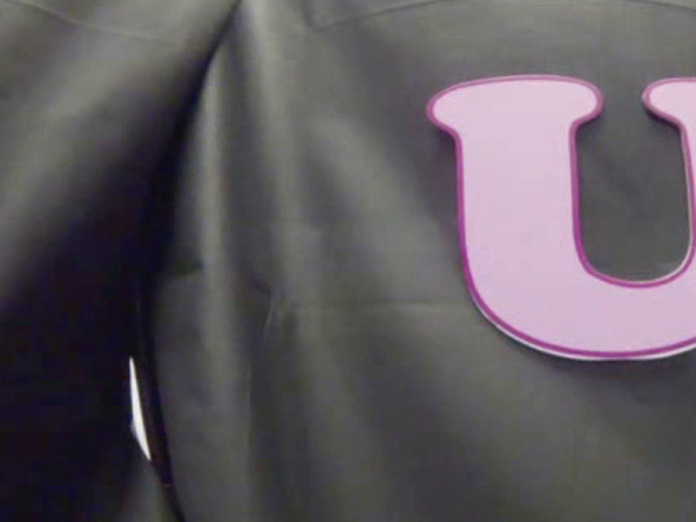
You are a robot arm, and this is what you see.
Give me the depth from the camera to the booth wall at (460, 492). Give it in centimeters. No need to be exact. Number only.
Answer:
32
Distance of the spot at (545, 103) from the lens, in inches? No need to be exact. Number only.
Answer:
15
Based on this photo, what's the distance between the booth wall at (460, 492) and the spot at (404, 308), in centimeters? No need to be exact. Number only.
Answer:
15
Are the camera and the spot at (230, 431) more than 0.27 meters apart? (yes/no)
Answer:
yes
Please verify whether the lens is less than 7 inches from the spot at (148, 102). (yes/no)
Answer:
no
